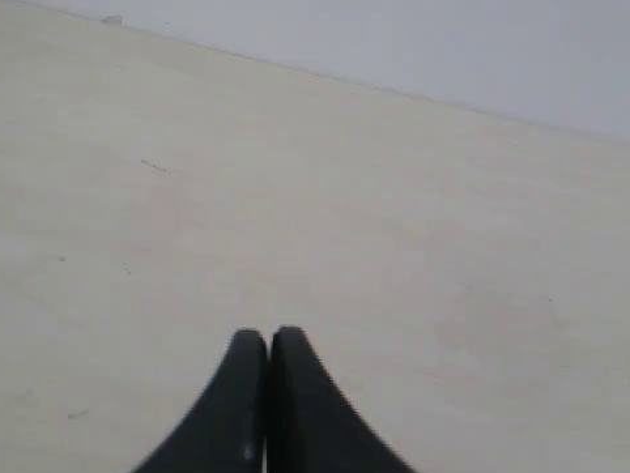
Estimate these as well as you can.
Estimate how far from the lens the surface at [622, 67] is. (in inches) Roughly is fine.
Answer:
Approx. 25 in.
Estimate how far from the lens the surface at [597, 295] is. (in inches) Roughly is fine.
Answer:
Approx. 18 in.
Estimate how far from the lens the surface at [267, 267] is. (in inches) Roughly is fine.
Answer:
Approx. 16 in.
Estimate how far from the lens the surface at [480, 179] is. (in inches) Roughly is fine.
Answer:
Approx. 22 in.
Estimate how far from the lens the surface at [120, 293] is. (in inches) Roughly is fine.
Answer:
Approx. 14 in.
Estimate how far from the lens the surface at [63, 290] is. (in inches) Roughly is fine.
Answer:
Approx. 14 in.
